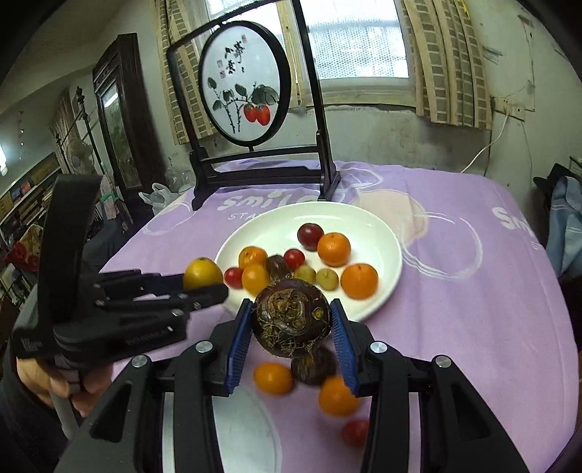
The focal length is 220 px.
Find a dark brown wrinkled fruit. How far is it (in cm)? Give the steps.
Location: (291, 319)
Endpoints: (252, 318), (330, 318)
Span in the image = 330 - 252 = 78 px
Actual span ≈ 3.8 cm
Depth = focal length * actual span / span in the image = 220 * 3.8 / 78 = 10.7 cm
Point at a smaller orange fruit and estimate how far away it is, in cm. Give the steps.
Location: (358, 281)
Endpoints: (340, 281), (378, 281)
Span in the image = 378 - 340 = 38 px
Actual span ≈ 4.3 cm
Depth = focal length * actual span / span in the image = 220 * 4.3 / 38 = 24.9 cm
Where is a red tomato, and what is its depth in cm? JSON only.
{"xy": [354, 432], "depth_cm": 12.8}
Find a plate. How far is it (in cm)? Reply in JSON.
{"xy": [271, 230], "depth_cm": 37.9}
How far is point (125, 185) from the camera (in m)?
1.427
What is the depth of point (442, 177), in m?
0.414
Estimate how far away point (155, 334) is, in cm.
9.6
